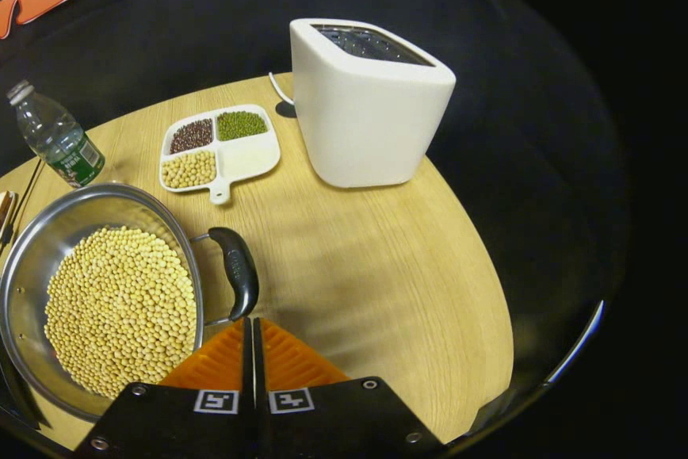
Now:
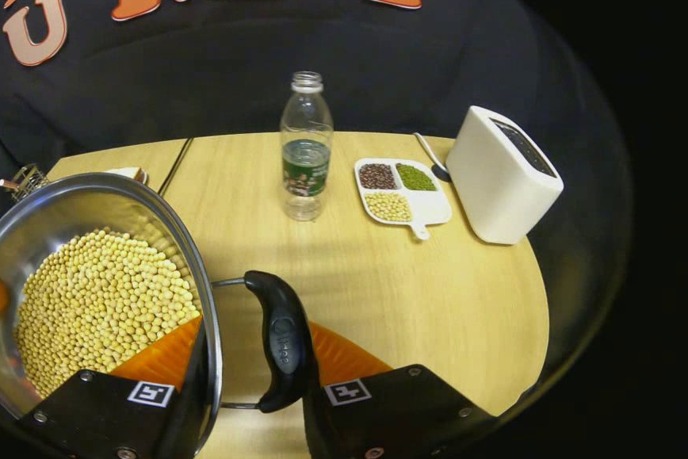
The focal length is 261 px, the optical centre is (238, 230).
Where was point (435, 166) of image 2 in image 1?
[282, 102]
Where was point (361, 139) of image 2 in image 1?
[197, 98]
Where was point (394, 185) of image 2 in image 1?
[208, 140]
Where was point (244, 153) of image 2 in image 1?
hidden
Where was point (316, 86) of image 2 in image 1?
[27, 94]
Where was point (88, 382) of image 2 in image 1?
on the gripper
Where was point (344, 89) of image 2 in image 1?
[175, 52]
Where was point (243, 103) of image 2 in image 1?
[87, 98]
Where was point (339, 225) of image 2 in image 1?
hidden
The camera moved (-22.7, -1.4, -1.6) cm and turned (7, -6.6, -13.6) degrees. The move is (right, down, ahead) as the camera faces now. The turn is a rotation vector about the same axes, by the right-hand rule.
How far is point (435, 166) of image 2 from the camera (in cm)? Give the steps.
In image 1: (282, 102)
Lens distortion: too large to triangulate
Depth by eye: about 39.3 cm
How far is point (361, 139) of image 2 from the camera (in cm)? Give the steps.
In image 1: (197, 98)
Lens distortion: too large to triangulate
Depth by eye: about 48.7 cm
